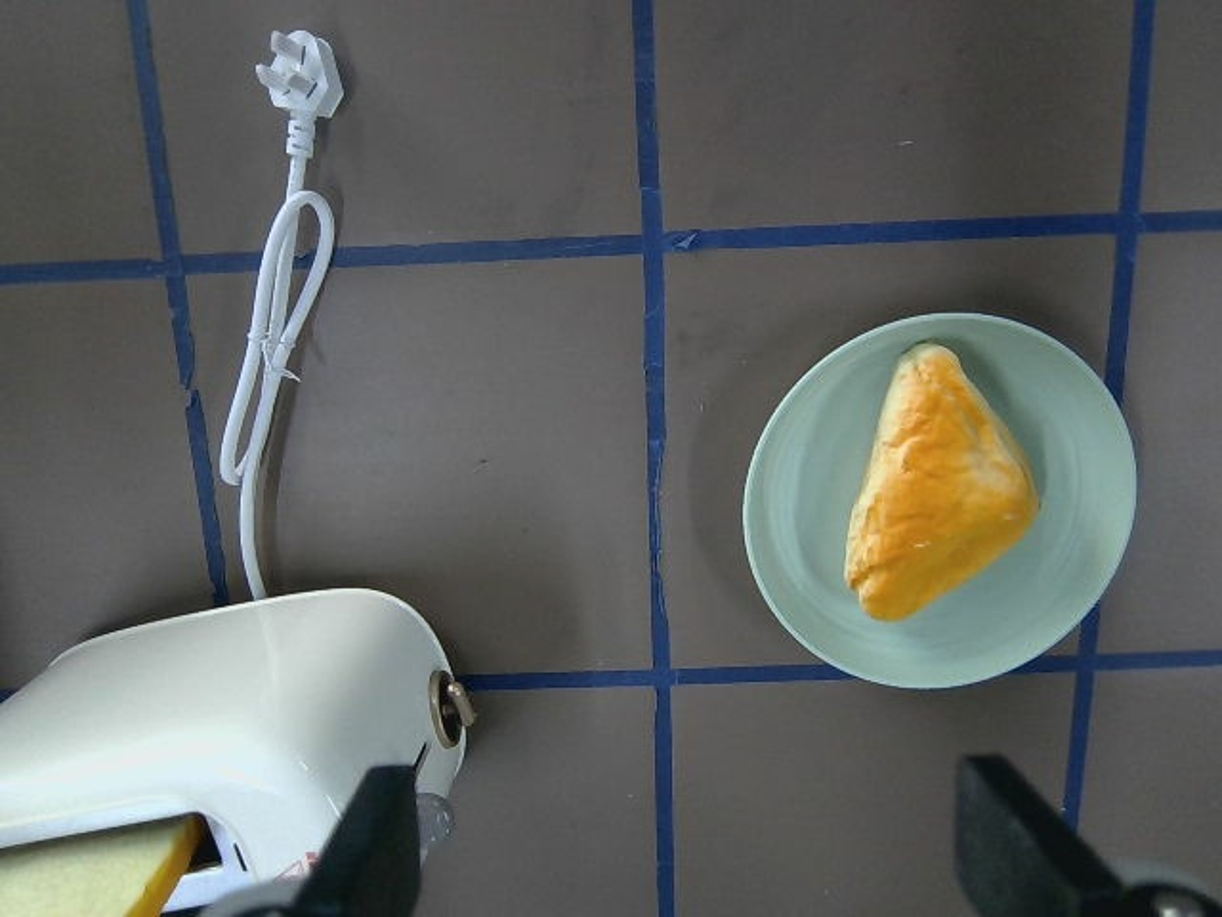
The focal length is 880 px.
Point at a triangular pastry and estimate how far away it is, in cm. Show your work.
Pixel: (948, 501)
Opposite edges: (851, 527), (1000, 421)
Size in pixels = √((1000 - 851)² + (527 - 421)²) = 183 px
Physical size ≈ 8.8 cm
Distance = focal length × physical size / size in pixels = 880 × 8.8 / 183 = 42.3 cm
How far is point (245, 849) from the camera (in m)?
0.344
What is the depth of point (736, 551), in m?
0.481
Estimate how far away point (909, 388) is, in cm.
42.7
